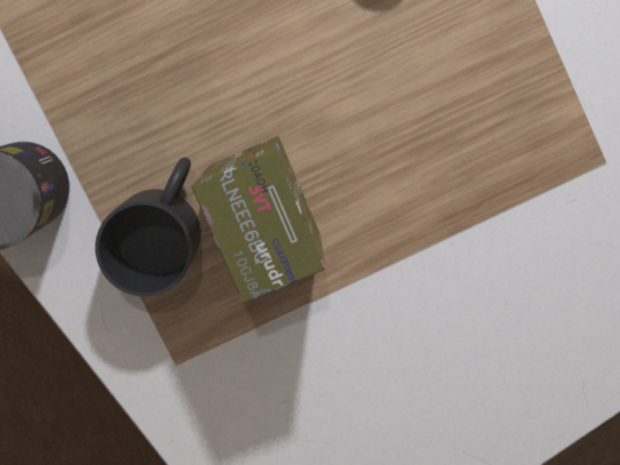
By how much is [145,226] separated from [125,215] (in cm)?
1.9

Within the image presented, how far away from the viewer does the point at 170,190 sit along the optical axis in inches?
31.02

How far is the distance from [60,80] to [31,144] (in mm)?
58

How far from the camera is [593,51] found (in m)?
0.85

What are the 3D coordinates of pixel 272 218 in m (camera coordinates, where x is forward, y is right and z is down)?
(0.703, -0.026, -0.010)

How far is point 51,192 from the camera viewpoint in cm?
78.7

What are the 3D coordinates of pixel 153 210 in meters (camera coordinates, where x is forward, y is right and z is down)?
(0.855, -0.131, -0.018)

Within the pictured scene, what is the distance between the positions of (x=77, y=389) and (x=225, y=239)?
861mm

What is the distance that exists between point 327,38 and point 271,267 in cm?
22.8

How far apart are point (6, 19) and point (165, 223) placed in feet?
0.69

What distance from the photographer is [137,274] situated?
0.85 meters

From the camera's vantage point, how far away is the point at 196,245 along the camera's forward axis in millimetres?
820

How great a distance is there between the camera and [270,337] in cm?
88.0

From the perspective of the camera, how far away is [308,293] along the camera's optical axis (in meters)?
0.87

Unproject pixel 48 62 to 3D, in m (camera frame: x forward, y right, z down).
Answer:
(0.839, -0.215, -0.140)

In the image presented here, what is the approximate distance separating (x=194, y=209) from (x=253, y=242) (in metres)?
0.17

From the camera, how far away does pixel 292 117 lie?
2.786 ft

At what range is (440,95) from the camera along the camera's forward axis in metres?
0.85
